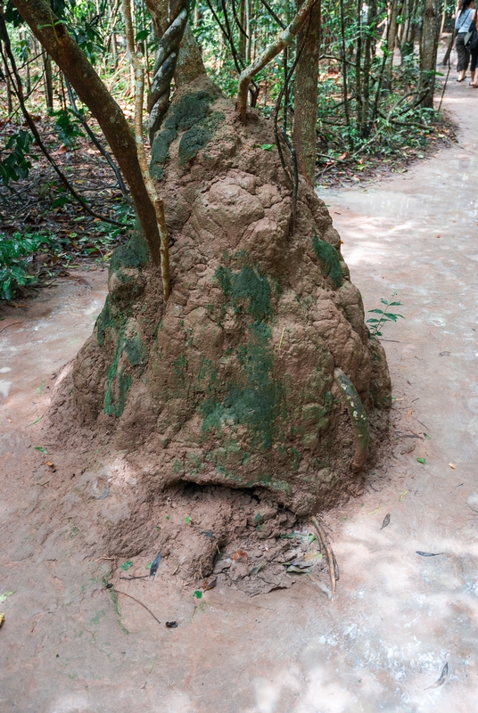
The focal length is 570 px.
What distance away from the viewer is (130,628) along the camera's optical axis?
2012mm

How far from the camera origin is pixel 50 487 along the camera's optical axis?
99.5 inches

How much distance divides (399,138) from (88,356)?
772 centimetres

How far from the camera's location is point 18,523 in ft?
7.80

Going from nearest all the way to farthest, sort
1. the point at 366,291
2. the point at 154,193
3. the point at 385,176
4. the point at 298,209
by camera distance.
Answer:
the point at 154,193 → the point at 298,209 → the point at 366,291 → the point at 385,176

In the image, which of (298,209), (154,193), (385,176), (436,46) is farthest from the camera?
(436,46)

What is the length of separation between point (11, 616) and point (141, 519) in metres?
0.57

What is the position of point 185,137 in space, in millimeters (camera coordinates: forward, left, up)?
(2369, 219, 905)

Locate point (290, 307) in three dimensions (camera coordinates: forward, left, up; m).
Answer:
(2.38, -0.21, 0.20)

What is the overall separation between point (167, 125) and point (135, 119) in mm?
458

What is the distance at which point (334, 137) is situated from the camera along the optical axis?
8.63m

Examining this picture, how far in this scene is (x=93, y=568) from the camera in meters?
2.20

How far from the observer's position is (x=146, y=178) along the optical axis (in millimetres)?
2076

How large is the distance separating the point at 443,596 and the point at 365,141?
7695mm

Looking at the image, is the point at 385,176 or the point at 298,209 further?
the point at 385,176

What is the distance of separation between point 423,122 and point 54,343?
7.98 m

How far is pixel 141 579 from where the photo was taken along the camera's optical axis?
219 centimetres

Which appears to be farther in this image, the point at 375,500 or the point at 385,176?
the point at 385,176

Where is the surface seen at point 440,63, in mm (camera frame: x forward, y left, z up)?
(15711, -5539, 8034)

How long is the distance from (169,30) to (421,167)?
265 inches

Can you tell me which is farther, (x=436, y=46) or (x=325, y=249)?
(x=436, y=46)

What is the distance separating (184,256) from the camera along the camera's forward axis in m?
2.36

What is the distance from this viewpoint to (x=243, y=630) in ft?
6.55
